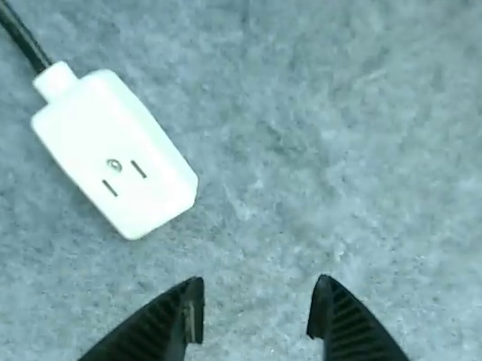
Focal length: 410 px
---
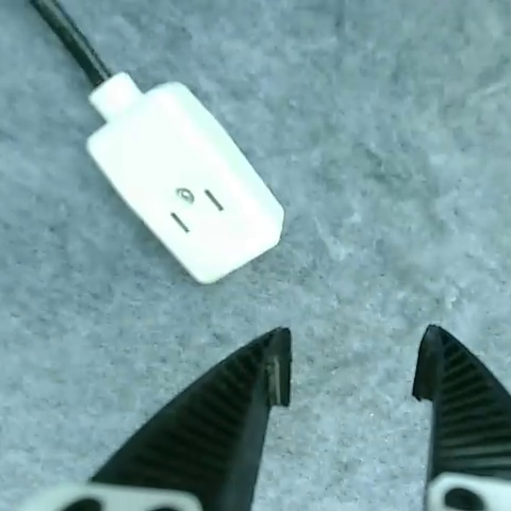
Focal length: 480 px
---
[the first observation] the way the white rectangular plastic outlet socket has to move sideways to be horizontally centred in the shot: right.
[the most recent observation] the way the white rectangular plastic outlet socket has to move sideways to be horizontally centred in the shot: right.
